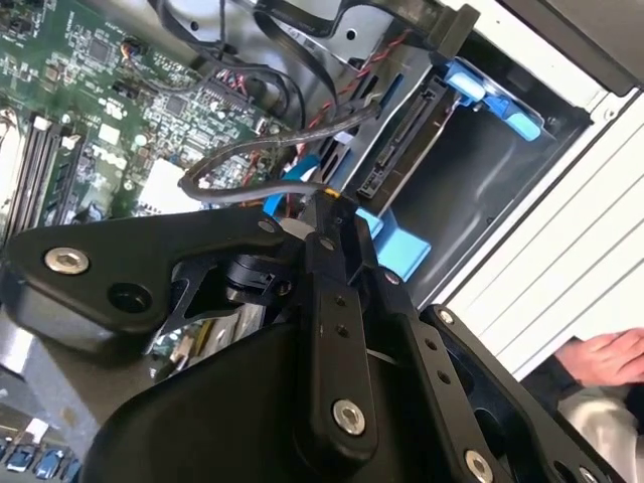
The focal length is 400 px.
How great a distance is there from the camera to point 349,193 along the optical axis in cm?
19.3

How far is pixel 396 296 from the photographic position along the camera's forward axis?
0.383 feet

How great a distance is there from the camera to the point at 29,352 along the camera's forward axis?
0.066 m

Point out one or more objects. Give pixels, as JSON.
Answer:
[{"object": "dark disk wire", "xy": [256, 142]}]

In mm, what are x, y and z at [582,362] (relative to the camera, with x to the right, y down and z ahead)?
(412, 194, 621)

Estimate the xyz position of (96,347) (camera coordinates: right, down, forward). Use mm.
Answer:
(-37, 18, 65)

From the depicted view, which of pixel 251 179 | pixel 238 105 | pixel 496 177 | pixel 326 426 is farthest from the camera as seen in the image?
pixel 251 179

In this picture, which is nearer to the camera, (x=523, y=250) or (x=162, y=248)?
(x=162, y=248)

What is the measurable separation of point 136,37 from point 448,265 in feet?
0.835

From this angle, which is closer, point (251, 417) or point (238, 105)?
point (251, 417)

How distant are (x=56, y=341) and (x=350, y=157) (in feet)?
0.549

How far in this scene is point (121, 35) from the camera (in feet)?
0.893

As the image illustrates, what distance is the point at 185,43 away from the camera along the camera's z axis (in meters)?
0.283

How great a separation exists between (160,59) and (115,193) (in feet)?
0.379

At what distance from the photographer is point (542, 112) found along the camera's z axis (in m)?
0.169

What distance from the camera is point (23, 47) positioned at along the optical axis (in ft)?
0.901

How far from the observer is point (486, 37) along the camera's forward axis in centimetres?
14.2
